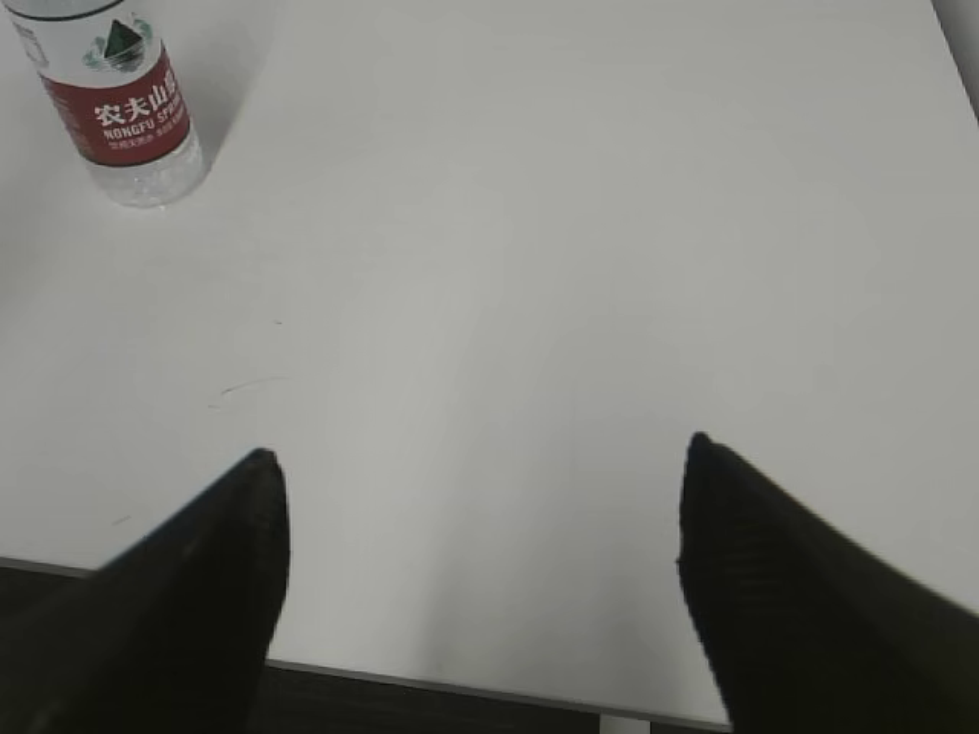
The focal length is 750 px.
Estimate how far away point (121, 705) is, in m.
0.067
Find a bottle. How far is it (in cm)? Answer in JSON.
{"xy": [127, 107], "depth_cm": 38.7}
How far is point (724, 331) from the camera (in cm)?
41.4
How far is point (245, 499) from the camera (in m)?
0.100
